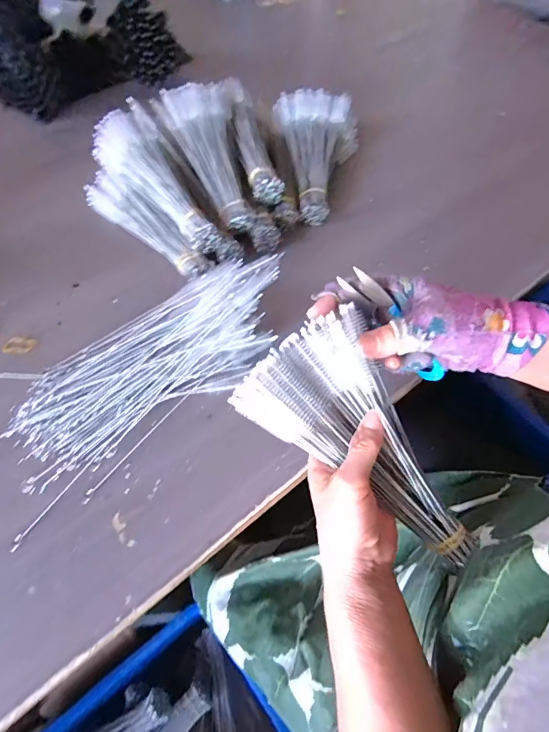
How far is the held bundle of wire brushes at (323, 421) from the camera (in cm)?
31.0
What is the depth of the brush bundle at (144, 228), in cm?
52.8
